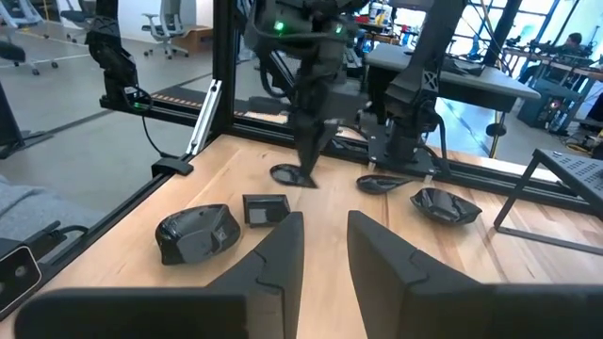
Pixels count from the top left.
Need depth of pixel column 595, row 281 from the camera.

0.399 meters.

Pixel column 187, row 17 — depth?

4.879 meters.

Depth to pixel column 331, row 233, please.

0.406 meters.

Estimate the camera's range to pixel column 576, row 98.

3.554 meters.

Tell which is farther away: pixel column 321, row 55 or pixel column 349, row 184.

Pixel column 349, row 184.

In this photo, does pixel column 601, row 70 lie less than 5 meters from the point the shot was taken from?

Yes.

